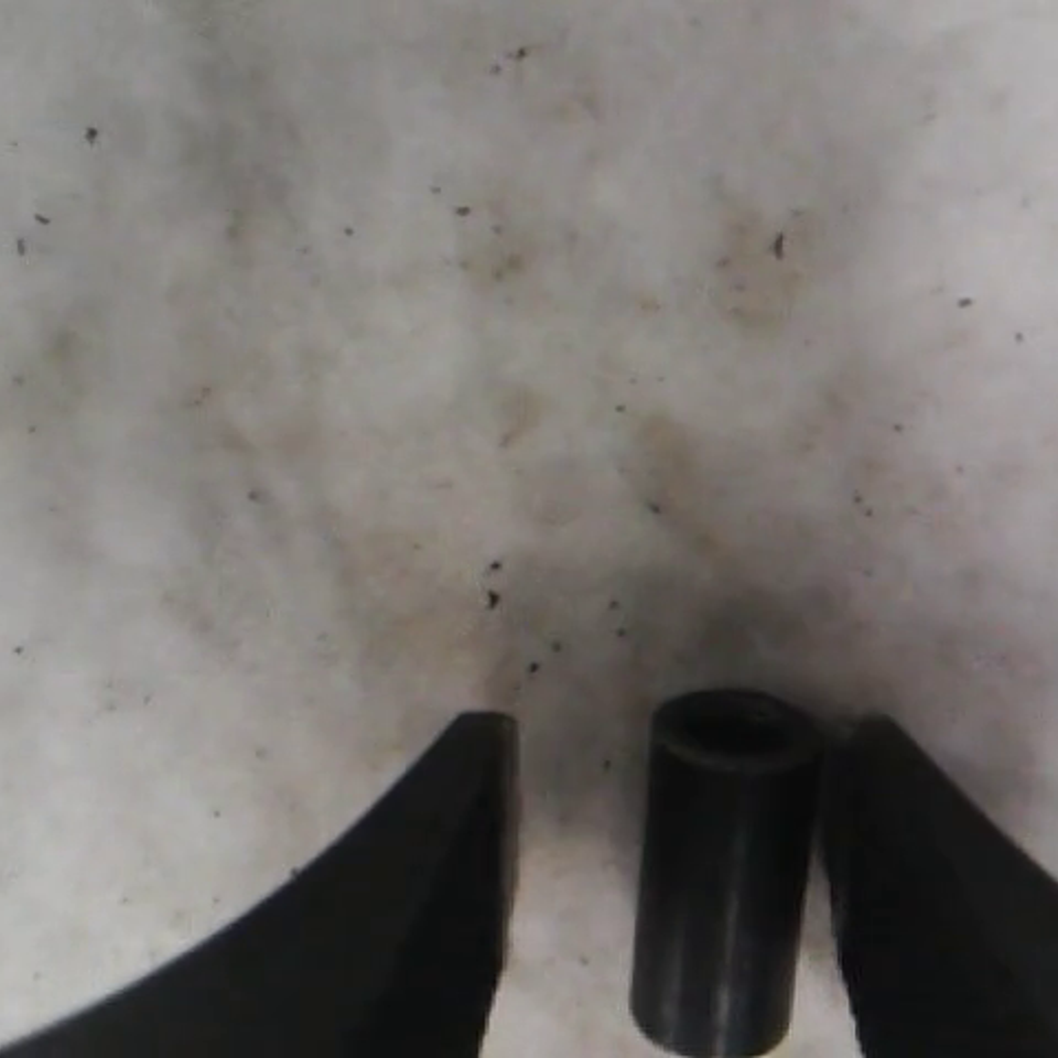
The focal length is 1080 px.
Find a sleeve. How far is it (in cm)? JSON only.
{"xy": [719, 904], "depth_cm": 10.9}
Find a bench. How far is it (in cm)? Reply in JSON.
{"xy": [607, 329], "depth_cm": 11.4}
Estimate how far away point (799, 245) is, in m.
0.11
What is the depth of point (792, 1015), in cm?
13.0
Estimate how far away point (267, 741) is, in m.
0.13
